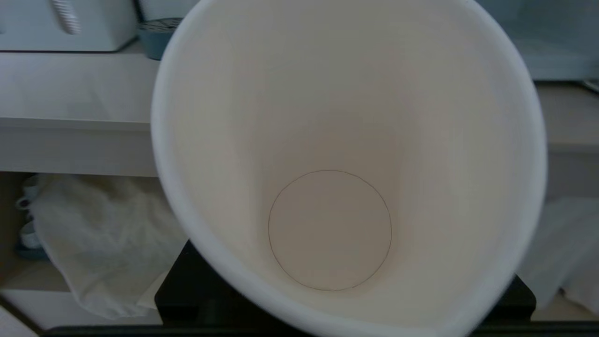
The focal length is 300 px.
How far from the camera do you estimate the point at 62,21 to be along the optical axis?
563 millimetres

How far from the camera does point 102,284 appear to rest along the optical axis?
727 millimetres

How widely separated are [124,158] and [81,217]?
15.41 inches

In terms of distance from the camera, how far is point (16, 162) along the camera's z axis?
46.0 centimetres

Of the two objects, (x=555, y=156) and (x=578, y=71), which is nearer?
(x=555, y=156)

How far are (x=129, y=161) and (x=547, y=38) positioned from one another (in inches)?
28.81

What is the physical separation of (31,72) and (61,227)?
37.4 cm

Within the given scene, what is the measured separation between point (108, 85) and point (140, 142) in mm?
143

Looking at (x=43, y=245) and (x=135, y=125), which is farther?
(x=43, y=245)

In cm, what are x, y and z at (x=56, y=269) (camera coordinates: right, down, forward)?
(-62.0, 25.9, 76.7)

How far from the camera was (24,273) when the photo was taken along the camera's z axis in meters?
0.759

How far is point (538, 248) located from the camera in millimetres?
642

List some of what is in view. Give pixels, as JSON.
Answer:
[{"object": "cup", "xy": [346, 141]}]

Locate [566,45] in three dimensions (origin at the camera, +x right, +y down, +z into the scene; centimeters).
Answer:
(45.2, -20.8, 52.1)

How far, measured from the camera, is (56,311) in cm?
78.7

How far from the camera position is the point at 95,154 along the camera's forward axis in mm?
441

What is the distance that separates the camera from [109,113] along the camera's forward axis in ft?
1.367
